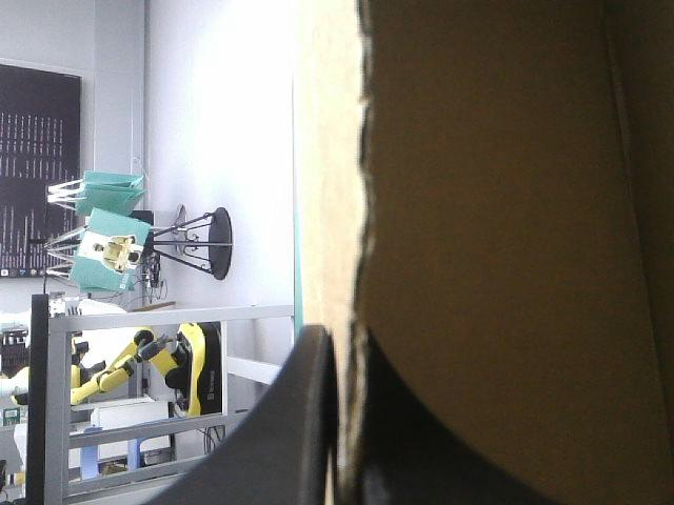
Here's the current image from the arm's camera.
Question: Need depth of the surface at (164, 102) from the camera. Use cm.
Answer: 505.9 centimeters

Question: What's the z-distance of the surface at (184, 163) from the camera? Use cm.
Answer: 457.5 centimeters

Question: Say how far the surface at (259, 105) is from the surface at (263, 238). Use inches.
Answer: 33.3 inches

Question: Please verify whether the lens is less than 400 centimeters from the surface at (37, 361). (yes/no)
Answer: Yes

